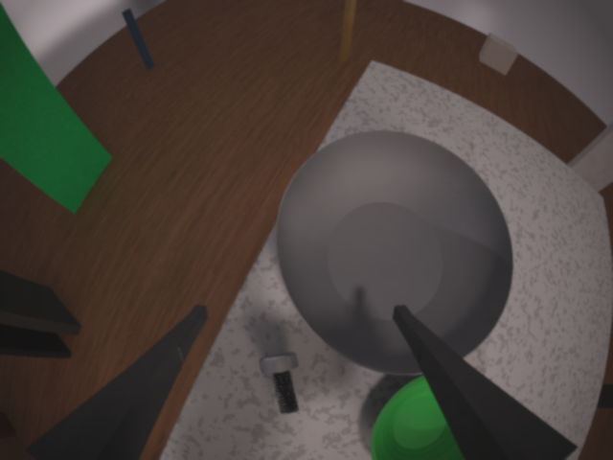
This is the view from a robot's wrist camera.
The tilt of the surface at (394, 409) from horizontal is 47 deg.
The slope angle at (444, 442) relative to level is 44 deg.
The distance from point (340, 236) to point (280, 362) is 12.1 cm.
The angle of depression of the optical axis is 68 deg.
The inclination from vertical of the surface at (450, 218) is 50 deg.
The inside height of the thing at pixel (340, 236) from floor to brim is 6.0 cm.
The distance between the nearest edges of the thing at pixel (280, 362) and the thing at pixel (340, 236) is 3.1 cm.
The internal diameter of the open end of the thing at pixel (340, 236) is 18.9 cm.
